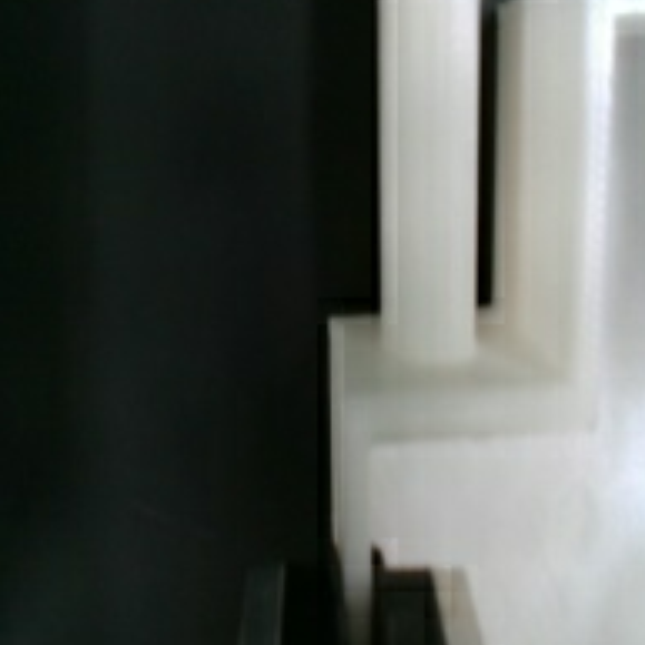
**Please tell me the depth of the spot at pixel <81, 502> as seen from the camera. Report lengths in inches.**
4.0

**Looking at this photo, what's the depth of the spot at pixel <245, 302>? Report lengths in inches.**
3.8

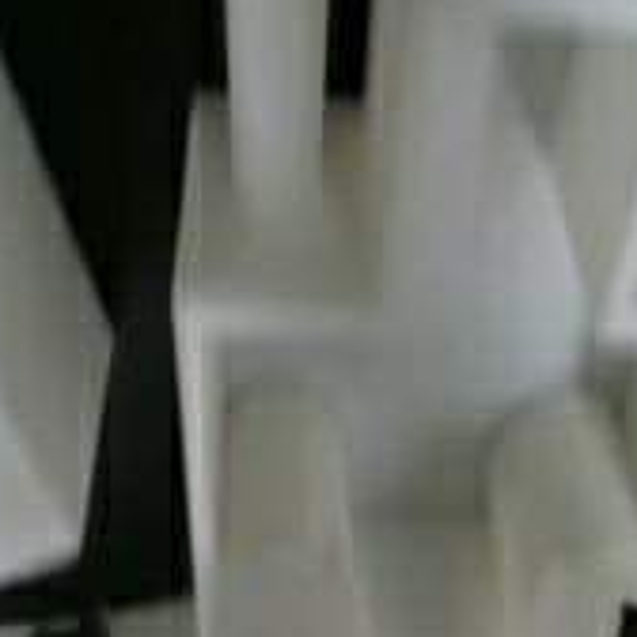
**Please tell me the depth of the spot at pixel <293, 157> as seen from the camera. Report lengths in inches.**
3.7

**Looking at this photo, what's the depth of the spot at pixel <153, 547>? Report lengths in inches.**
6.5

